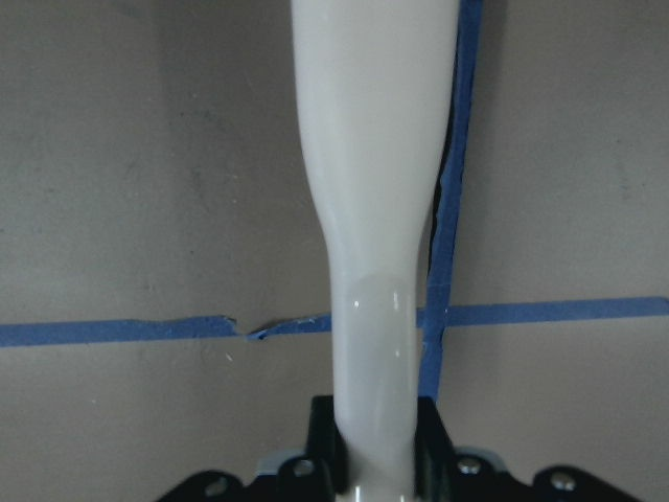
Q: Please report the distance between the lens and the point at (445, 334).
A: The point at (445, 334) sits about 8.2 inches away.
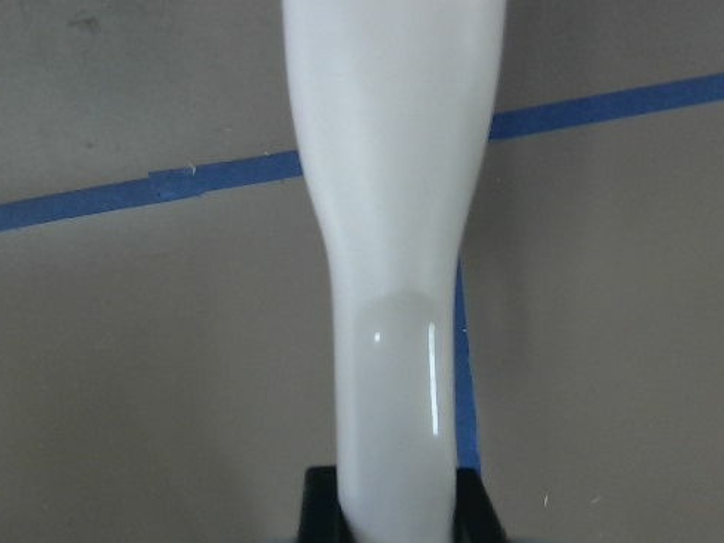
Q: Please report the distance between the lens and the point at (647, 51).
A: The point at (647, 51) sits about 9.5 inches away.
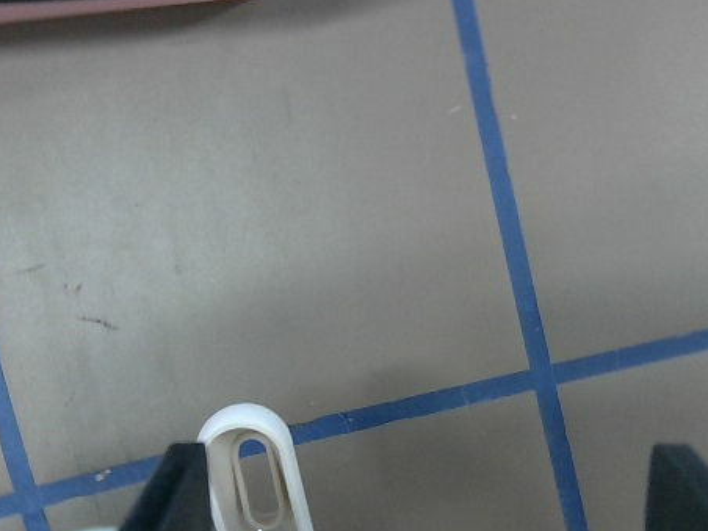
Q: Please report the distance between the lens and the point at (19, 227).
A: The point at (19, 227) sits about 12.6 inches away.
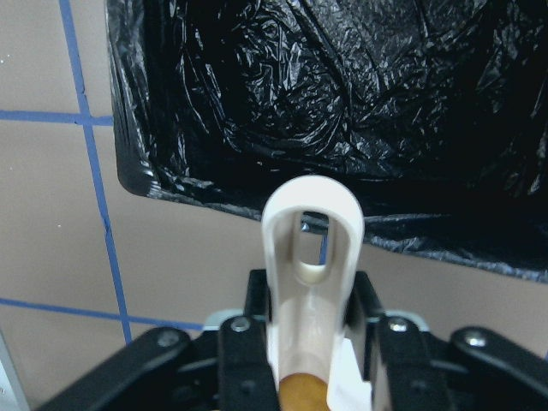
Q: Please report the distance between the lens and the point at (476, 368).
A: The point at (476, 368) sits about 3.8 inches away.
